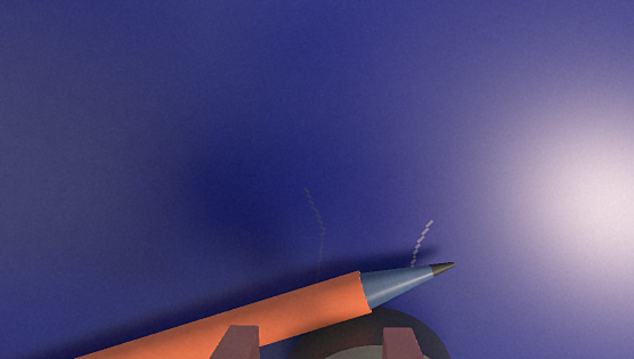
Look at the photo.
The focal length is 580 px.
Q: What's the spatial distance between the spot at pixel [403, 119] and the pen at [169, 350]?
A: Roughly 80 mm.
Q: Can you estimate how far the spot at pixel [525, 148] is from the spot at pixel [546, 251]?
A: Roughly 28 mm.
Q: I need to know: is the pen at [169, 350] over 80 mm from the camera?
A: Yep.
Q: Please report the distance between the lens and the spot at pixel [237, 104].
A: Roughly 139 mm.
Q: If you stretched a string from the spot at pixel [608, 239] straight to the spot at pixel [395, 45], how long would it be?
A: Roughly 75 mm.
Q: Can you tell how far the spot at pixel [525, 148] is from the camera?
A: Roughly 141 mm.
